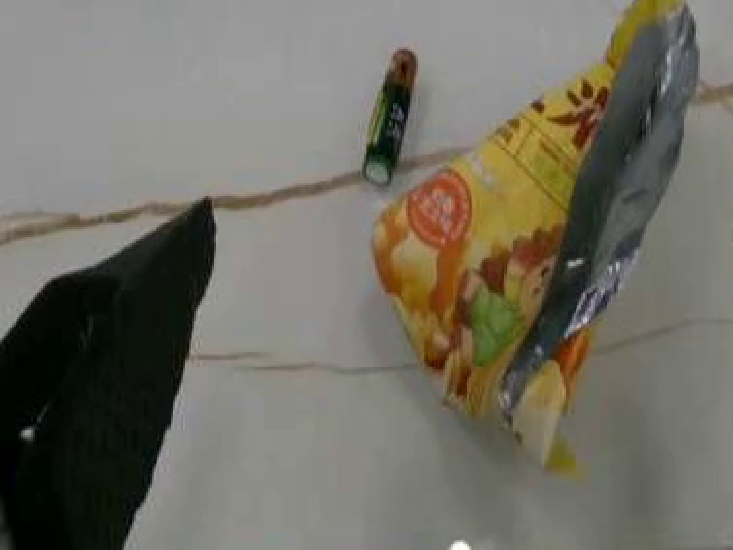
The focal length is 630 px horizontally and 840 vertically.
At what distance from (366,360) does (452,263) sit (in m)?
0.037

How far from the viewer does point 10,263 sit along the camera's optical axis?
230 mm

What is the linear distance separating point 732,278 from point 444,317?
3.21 inches

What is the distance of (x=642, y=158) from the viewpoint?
127 millimetres

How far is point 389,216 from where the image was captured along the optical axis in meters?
0.165

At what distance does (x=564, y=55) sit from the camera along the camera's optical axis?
0.219 meters

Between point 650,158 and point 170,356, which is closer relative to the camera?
point 170,356

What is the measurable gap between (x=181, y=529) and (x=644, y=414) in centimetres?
12.0

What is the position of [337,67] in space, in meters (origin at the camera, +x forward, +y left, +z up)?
(0.243, 0.011, 0.061)

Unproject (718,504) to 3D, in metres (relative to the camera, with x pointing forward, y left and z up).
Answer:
(0.141, -0.081, -0.040)

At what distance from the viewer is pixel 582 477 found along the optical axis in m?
0.151

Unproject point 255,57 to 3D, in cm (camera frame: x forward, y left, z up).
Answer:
(25.6, 4.5, 6.7)

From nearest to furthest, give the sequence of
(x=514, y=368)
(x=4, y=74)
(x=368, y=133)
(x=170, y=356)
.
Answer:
(x=170, y=356)
(x=514, y=368)
(x=368, y=133)
(x=4, y=74)

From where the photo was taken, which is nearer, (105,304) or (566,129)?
(105,304)

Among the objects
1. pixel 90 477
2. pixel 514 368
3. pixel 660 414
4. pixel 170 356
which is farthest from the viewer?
pixel 660 414

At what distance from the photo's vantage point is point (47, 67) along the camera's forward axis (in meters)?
0.284

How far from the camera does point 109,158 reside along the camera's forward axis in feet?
0.804

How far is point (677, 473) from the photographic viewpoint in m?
0.146

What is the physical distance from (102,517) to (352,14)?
0.202 m

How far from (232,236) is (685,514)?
14.7cm

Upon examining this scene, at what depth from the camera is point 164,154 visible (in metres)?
0.240

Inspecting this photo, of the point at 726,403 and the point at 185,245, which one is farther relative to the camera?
the point at 726,403

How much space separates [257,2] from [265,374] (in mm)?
143
